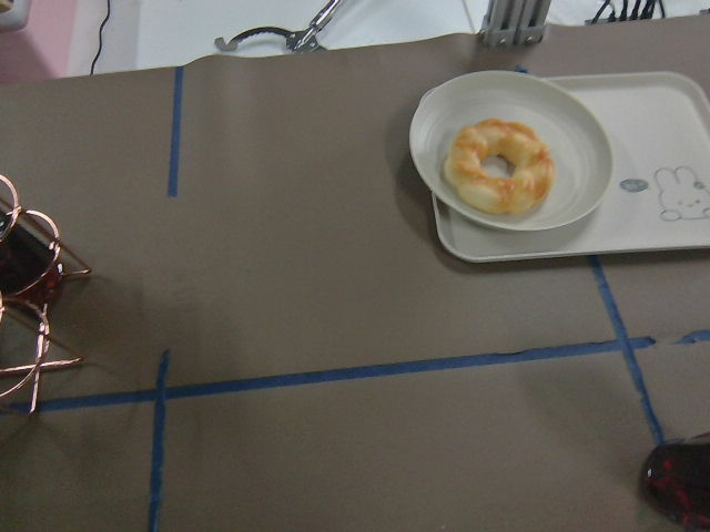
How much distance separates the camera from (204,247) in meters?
0.500

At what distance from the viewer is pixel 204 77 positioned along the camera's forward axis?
1.980ft

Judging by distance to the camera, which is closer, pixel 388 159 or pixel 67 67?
pixel 388 159

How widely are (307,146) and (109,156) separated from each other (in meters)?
0.215

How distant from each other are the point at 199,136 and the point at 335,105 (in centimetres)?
15.3

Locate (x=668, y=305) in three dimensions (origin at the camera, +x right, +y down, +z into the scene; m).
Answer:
(0.277, 0.032, 0.455)

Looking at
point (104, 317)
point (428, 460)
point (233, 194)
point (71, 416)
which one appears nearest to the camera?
point (428, 460)

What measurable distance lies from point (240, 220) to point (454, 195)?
0.211 meters

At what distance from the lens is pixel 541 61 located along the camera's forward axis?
59.4 centimetres

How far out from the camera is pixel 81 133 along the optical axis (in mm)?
572

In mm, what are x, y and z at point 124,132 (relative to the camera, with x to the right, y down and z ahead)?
(-255, -151, 570)

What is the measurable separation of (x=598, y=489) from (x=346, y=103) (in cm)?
44.3

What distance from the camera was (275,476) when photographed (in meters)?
0.405

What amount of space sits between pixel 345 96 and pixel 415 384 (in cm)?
33.1

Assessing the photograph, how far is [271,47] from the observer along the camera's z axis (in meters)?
0.768

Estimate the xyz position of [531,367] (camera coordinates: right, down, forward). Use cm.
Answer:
(14.9, 8.3, 43.6)

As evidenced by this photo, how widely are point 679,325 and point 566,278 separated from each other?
0.101 meters

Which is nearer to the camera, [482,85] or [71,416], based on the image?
[71,416]

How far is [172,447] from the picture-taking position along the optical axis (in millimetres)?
418

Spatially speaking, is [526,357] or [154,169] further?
[154,169]

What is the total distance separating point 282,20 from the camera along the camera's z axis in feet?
2.616

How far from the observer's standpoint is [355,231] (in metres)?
0.501

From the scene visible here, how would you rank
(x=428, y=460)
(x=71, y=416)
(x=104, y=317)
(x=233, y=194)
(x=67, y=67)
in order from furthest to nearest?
(x=67, y=67), (x=233, y=194), (x=104, y=317), (x=71, y=416), (x=428, y=460)
